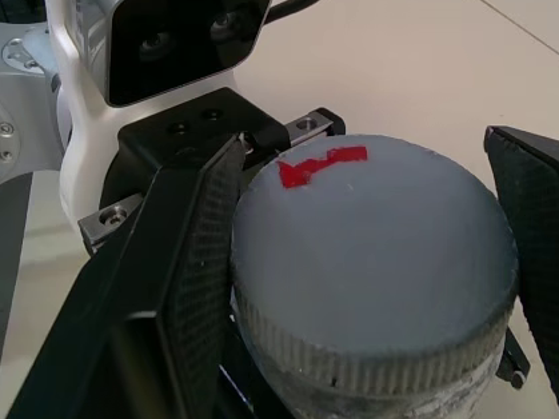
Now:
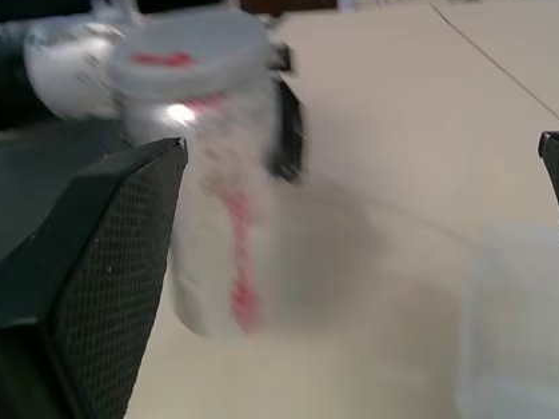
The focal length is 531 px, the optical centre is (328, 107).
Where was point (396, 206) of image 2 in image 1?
hidden
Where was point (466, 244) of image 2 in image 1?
hidden
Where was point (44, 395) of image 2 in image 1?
on the gripper
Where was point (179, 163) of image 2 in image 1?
on the gripper
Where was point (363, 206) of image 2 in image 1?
hidden
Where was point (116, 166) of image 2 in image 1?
on the gripper
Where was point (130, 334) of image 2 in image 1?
on the gripper
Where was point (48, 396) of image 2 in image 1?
on the gripper
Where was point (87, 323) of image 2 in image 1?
on the gripper
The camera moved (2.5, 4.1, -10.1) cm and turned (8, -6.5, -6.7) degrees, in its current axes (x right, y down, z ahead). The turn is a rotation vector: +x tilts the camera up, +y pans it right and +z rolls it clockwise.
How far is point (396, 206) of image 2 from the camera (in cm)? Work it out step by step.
Match in image 1: hidden, so can't triangulate
Depth ≈ 36.0 cm
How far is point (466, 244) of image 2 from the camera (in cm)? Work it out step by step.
Match in image 1: hidden, so can't triangulate
Depth ≈ 32.5 cm
